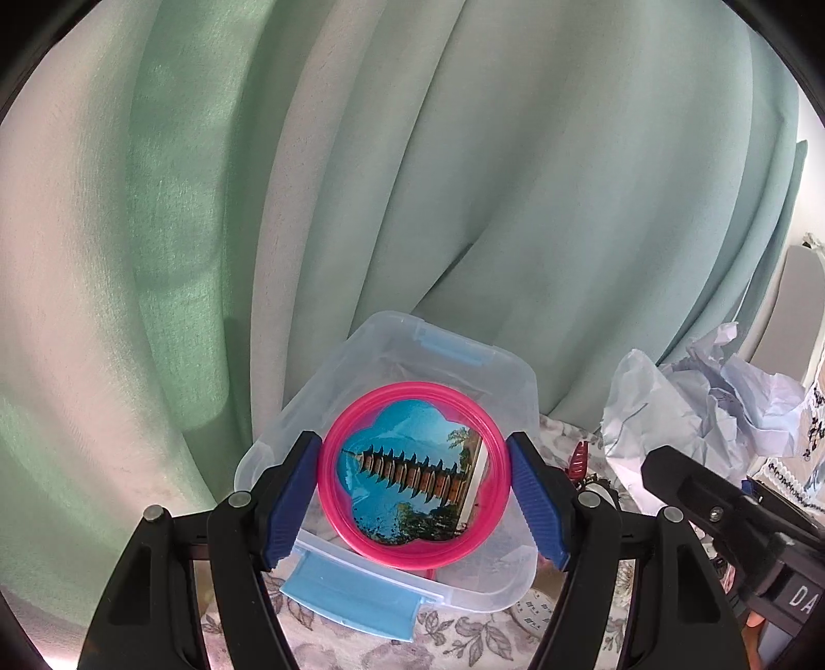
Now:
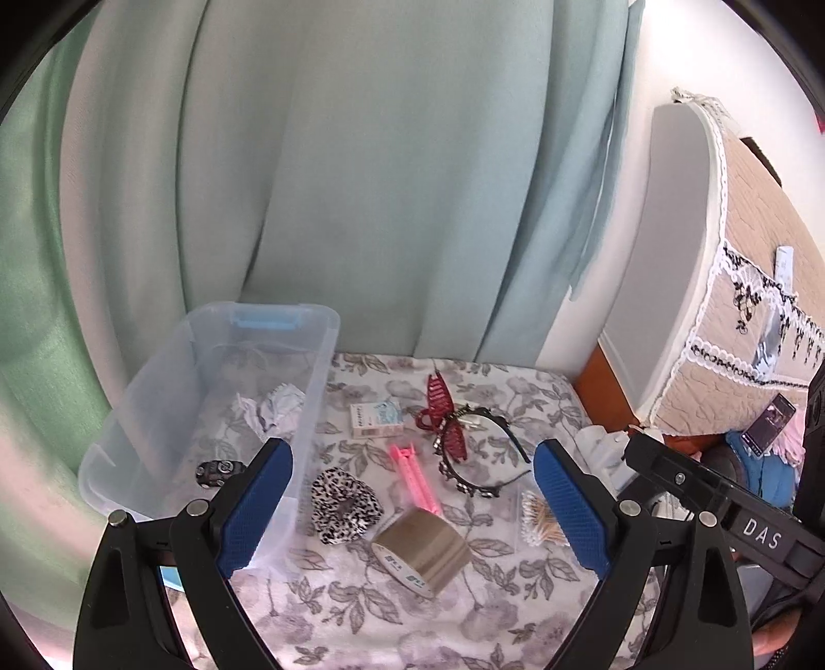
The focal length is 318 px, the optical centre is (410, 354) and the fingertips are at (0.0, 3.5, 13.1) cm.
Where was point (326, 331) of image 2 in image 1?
[525, 384]
